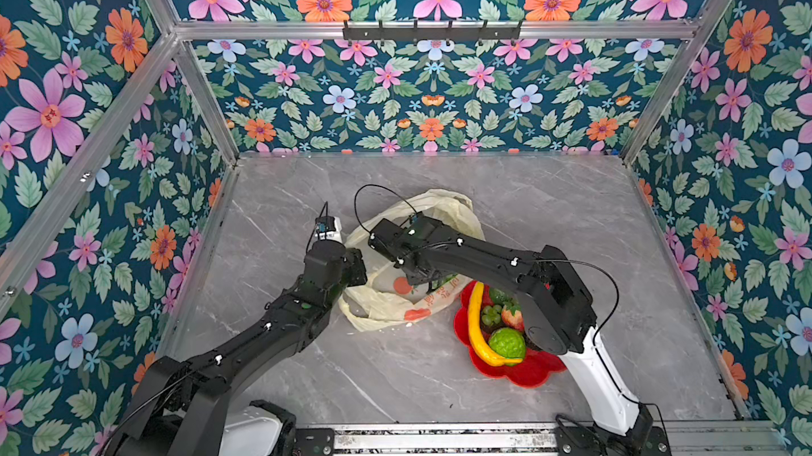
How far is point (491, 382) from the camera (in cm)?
82.9
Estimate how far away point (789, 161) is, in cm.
75.5
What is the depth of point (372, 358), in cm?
86.7
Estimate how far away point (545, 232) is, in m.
1.061
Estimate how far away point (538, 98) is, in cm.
112.1
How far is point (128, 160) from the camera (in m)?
0.839
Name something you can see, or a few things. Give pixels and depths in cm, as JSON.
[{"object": "yellow fake banana", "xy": [484, 348], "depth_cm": 81.9}, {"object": "cream plastic fruit-print bag", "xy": [386, 300], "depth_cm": 88.0}, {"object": "red flower-shaped plastic bowl", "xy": [537, 366], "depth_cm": 82.7}, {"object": "black hook rail", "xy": [415, 34], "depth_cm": 93.9}, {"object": "aluminium base rail", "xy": [477, 447], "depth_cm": 76.8}]
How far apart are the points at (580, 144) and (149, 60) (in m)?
1.125
